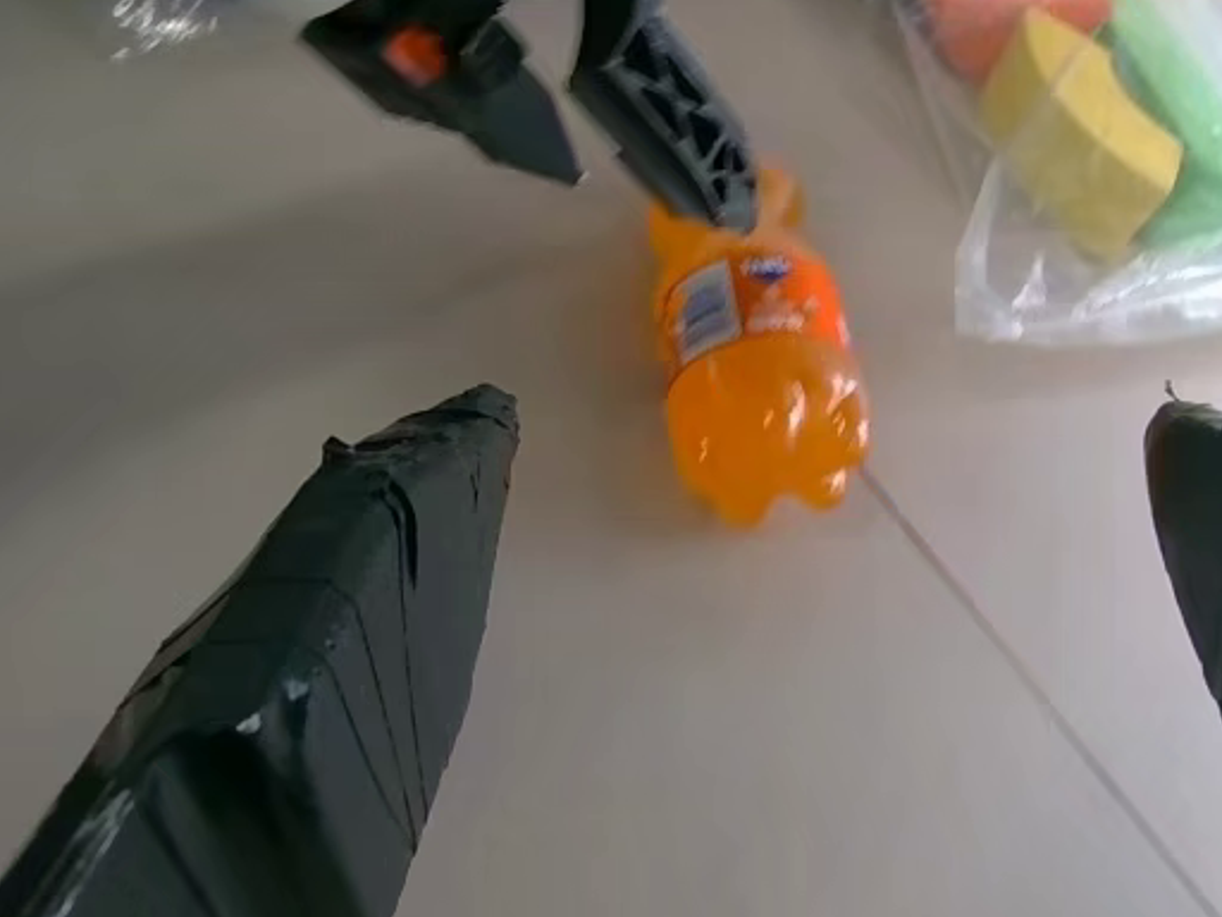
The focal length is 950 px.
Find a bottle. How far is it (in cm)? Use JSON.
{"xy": [753, 373], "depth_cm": 27.2}
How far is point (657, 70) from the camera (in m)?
0.220
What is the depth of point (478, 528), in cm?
8.8
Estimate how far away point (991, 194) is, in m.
0.451
